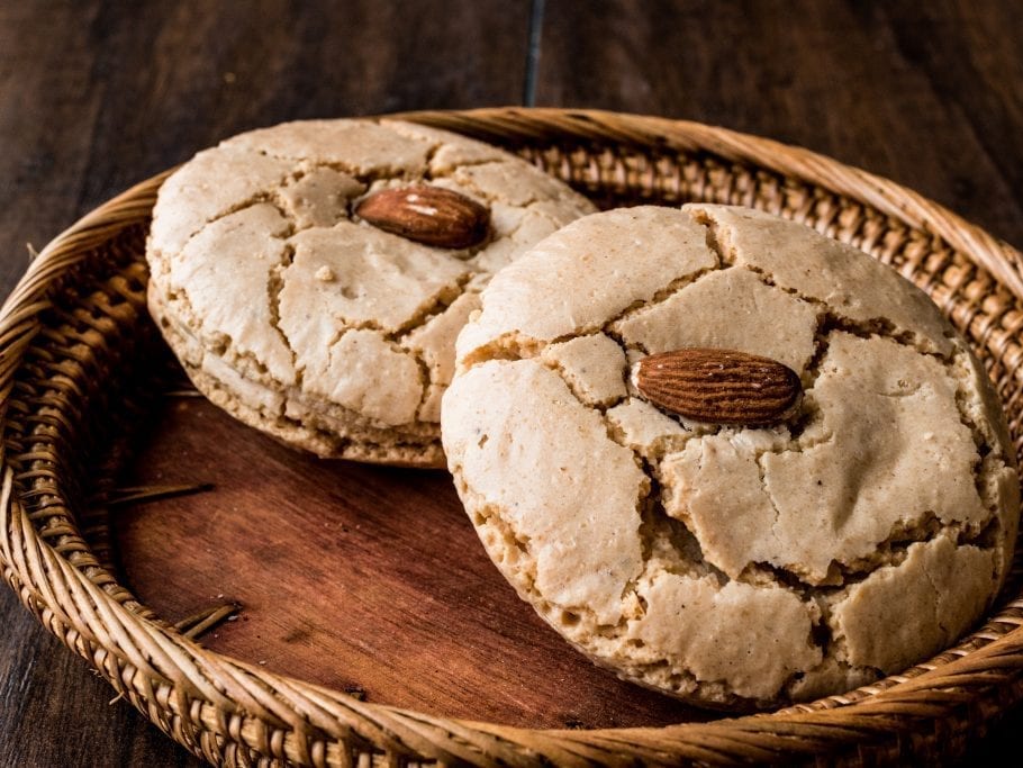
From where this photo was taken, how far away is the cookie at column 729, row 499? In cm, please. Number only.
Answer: 23.9
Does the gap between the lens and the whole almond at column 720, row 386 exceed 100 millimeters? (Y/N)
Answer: Y
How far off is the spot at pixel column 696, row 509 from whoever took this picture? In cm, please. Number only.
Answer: 23.7
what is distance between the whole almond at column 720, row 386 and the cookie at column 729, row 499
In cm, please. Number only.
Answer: 1.6
